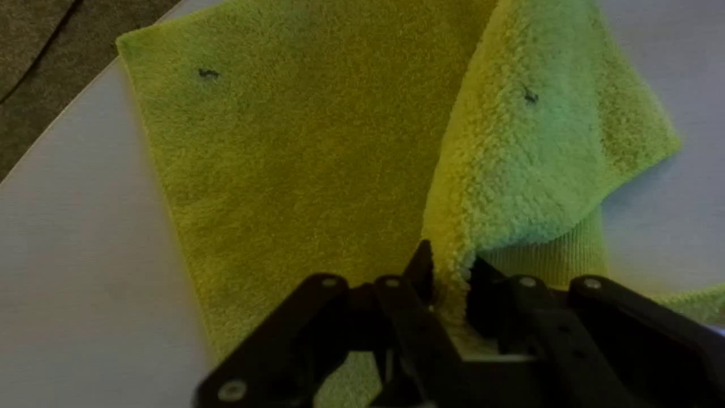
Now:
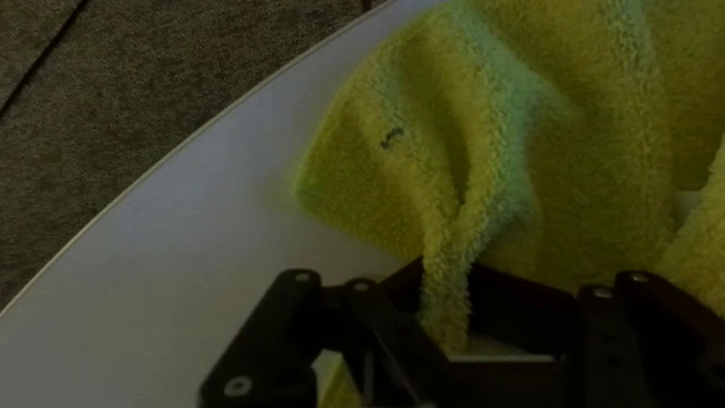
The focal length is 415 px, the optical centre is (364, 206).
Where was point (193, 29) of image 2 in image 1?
out of view
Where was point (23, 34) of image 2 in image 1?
out of view
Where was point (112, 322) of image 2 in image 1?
[121, 145]
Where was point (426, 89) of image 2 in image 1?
out of view
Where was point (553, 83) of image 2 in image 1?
out of view
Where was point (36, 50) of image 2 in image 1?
out of view
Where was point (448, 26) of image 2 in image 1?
out of view
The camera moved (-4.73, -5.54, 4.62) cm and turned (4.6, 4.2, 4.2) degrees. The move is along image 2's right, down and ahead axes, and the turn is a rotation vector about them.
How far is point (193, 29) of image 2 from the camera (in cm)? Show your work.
In image 1: out of view, so can't triangulate
Estimated depth ≈ 96.5 cm
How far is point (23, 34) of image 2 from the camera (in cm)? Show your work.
In image 1: out of view, so can't triangulate
Estimated depth ≈ 100.2 cm
